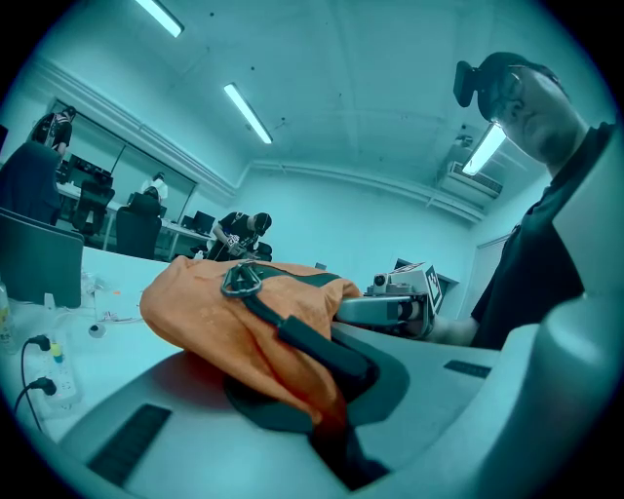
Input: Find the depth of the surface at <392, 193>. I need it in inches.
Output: 93.3 in.
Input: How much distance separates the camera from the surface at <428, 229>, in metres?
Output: 2.091 m.
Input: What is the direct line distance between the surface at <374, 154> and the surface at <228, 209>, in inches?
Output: 140.7 in.
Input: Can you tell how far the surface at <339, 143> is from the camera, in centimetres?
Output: 235.4 cm.
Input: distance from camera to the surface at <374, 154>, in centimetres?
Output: 226.7 cm.
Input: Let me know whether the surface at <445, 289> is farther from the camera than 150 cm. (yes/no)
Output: Yes.
